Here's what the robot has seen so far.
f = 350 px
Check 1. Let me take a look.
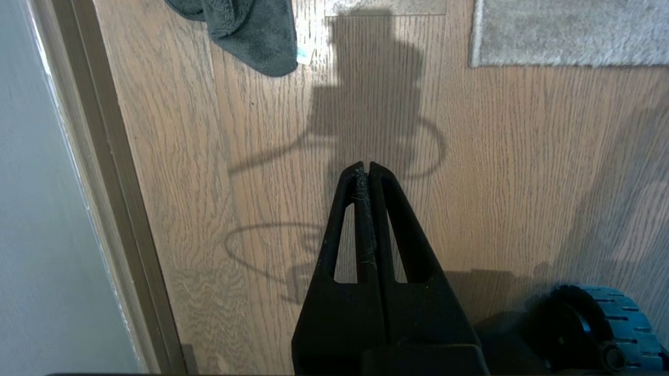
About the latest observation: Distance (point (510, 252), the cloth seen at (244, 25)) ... 43.8cm
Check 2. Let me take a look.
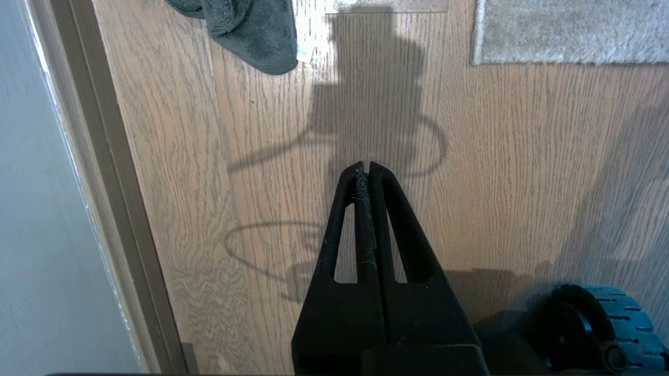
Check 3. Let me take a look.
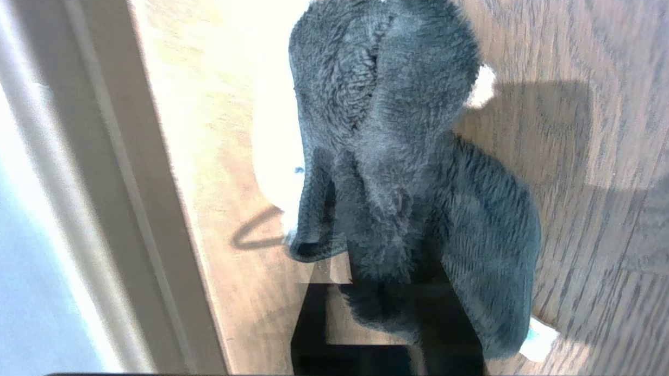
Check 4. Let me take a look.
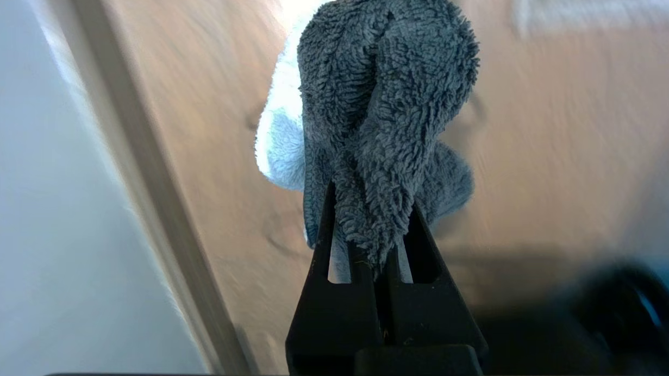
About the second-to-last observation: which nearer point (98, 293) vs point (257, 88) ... point (257, 88)
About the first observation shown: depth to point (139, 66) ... 40.0cm
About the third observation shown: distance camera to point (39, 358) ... 18.6cm
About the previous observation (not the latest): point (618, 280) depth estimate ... 14.8cm
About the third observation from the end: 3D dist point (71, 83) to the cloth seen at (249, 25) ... 18.5cm
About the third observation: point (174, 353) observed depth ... 25.9cm
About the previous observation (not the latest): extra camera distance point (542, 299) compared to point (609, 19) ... 5.1cm
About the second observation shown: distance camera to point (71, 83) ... 35.2cm
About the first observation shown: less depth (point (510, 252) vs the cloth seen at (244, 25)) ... the cloth seen at (244, 25)
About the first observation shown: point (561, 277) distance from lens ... 50.1cm
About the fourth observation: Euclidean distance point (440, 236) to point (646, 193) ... 24.4cm
